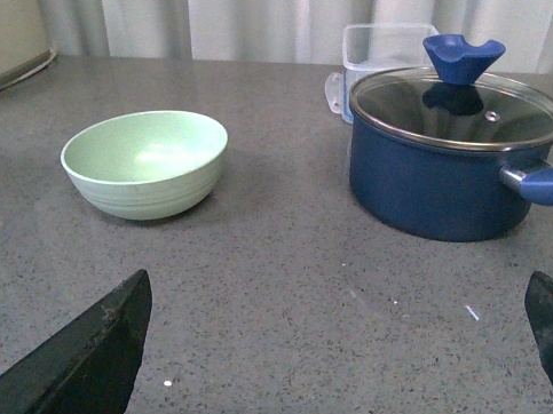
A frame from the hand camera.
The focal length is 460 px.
**How much does the wrist need to advance for the fingertips to be even with the glossy pale mint-green round bowl at x=143, y=166?
(A) 57.2 centimeters (B) 30.7 centimeters**
B

**How far left or right of the fingertips is the long handle at x=545, y=185?
(A) 15.1 centimeters left (B) 15.1 centimeters right**
B

**Q: lateral offset of the glossy pale mint-green round bowl at x=143, y=166 from the end effector's fingertips.
(A) 15.1 centimeters right (B) 15.1 centimeters left**
B

**depth of the long handle at x=545, y=185
(A) 28.5 centimeters (B) 46.0 centimeters**
A

